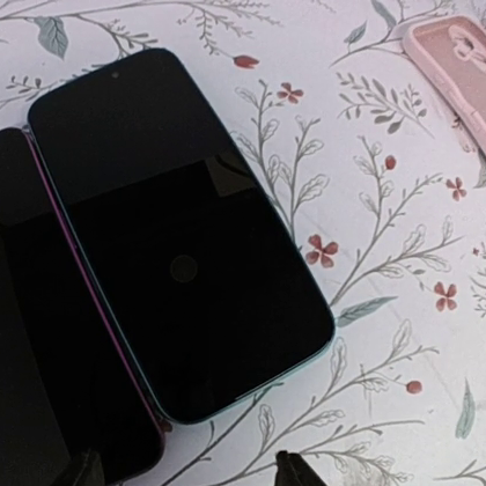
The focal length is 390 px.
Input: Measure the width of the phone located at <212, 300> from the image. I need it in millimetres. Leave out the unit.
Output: 71
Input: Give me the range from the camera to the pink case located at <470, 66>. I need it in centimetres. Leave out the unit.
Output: 17.1
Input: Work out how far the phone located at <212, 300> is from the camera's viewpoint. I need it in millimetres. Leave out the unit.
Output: 137
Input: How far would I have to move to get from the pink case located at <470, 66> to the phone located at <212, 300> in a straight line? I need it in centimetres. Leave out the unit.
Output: 21.0
